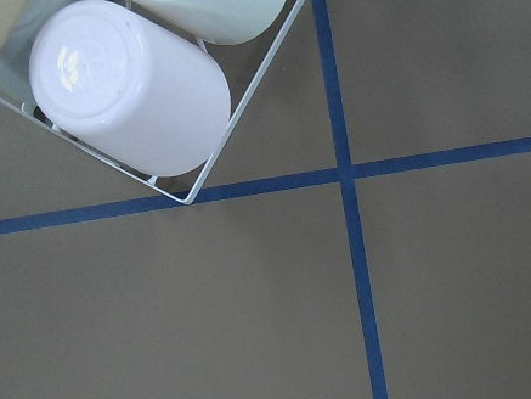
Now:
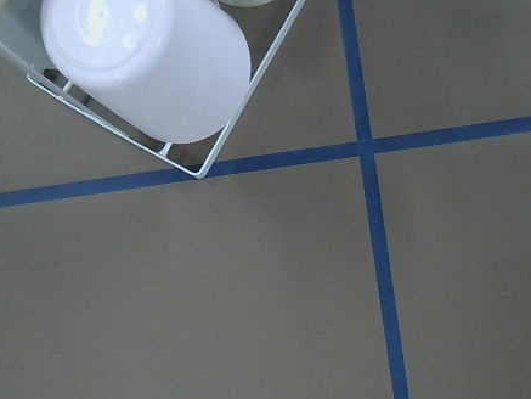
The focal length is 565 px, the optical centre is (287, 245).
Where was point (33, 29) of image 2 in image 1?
[23, 76]
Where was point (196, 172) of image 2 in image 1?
[183, 198]
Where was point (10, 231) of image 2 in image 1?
[6, 257]
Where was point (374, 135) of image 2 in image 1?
[354, 161]
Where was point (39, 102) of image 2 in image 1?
[33, 134]
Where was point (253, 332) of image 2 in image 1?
[240, 352]
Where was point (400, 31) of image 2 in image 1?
[377, 61]
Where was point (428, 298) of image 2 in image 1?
[407, 317]
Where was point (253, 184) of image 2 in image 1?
[238, 209]
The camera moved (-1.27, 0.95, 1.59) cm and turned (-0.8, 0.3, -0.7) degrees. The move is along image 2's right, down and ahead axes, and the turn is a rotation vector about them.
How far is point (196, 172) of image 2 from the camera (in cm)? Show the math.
In image 1: (183, 198)
Lens distortion: small
With the camera's turn undone = (183, 198) rotated by (0.8, -0.3, 0.7) degrees = (180, 189)
Parallax in y = 189 - 172 = 17 px
Pixels from centre = 189 - 245 = -56 px
Depth = (focal length * move down - pixels from centre * move ahead) / parallax = (565 * 0.95 - (-56) * 1.59) / 17 = (536.75 - (-89.04)) / 17 = 625.79 / 17 = 36.8 cm
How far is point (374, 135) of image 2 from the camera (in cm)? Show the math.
In image 1: (354, 161)
Lens distortion: small
With the camera's turn undone = (354, 161) rotated by (0.8, -0.3, 0.7) degrees = (352, 154)
Parallax in x = 352 - 374 = -22 px
Pixels from centre = 352 - 287 = 65 px
Depth = (focal length * move right - pixels from centre * move ahead) / parallax = (565 * (-1.27) - 65 * 1.59) / (-22) = (-717.55 - 103.35) / (-22) = -820.9 / (-22) = 37.3 cm
